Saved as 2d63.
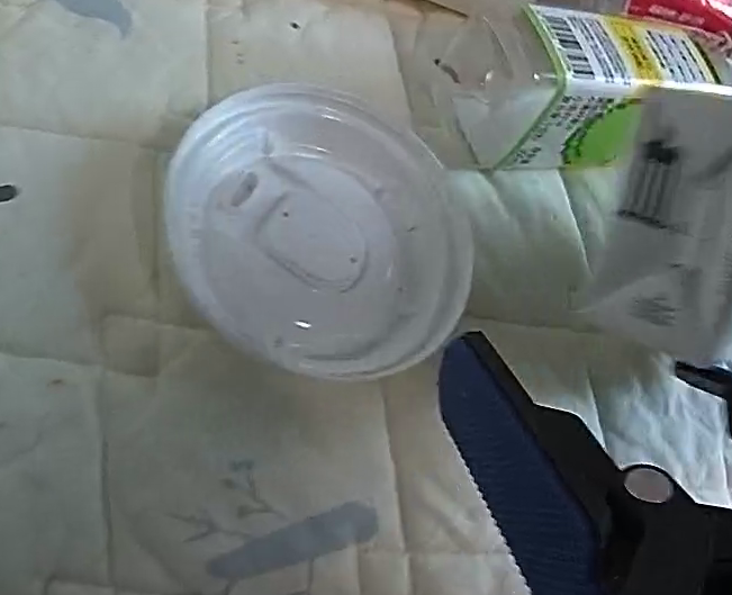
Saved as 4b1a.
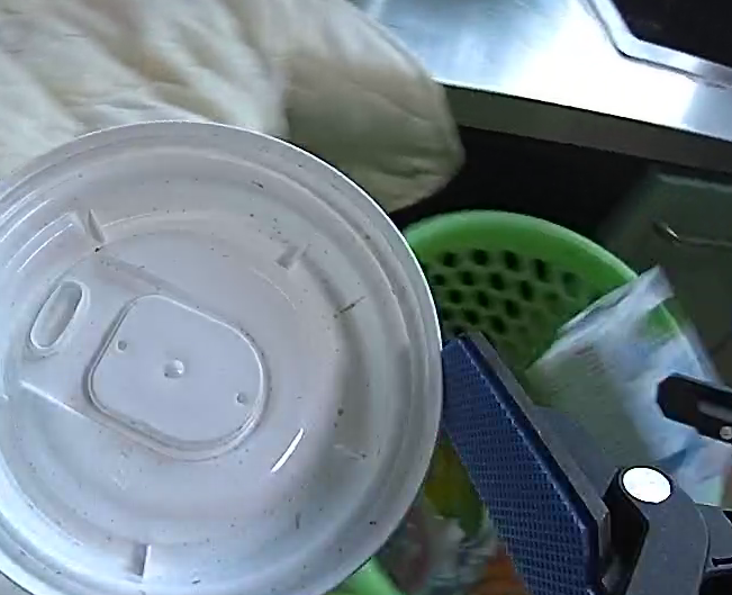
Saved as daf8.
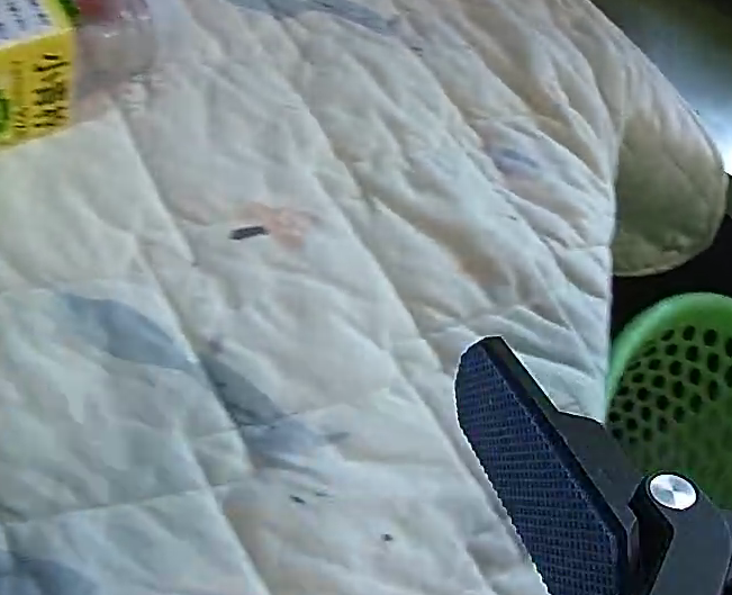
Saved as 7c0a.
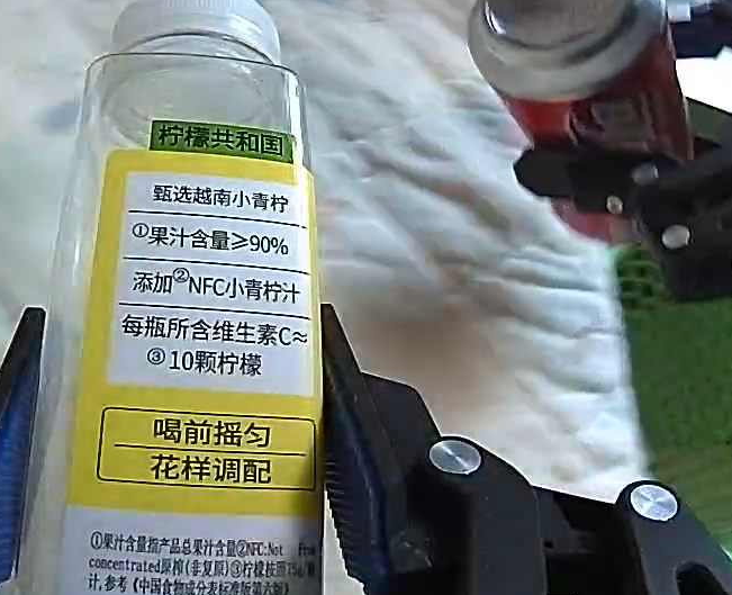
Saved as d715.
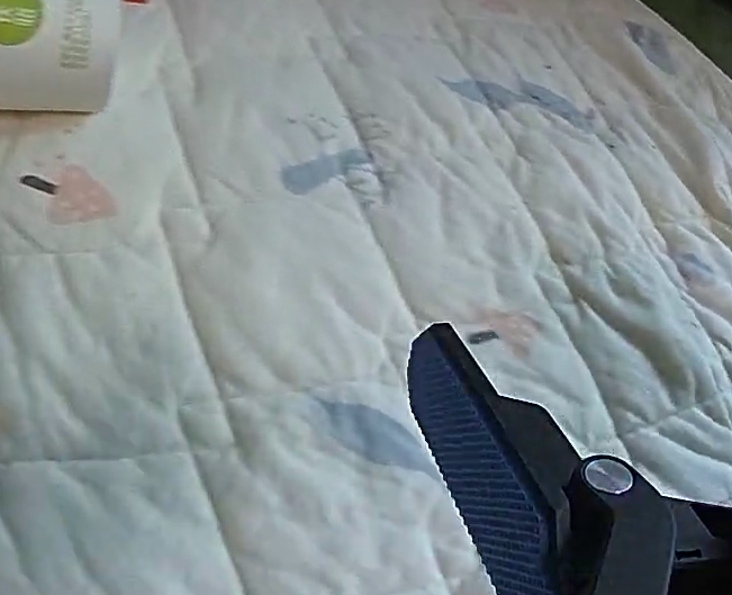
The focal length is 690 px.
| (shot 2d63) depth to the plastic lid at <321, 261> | 0.212 m |
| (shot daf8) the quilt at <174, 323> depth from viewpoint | 0.223 m |
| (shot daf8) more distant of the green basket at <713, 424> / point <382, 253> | The green basket at <713, 424> |
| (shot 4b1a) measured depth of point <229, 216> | 0.122 m |
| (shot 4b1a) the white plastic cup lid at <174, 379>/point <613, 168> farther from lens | Point <613, 168> |
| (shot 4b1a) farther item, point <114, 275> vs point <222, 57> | Point <222, 57> |
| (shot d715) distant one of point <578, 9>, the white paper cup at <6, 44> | Point <578, 9> |
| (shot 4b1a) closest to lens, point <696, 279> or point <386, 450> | Point <386, 450> |
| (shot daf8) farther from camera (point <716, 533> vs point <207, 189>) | Point <207, 189> |
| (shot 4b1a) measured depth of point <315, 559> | 0.115 m |
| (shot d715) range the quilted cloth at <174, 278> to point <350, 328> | 0.066 m |
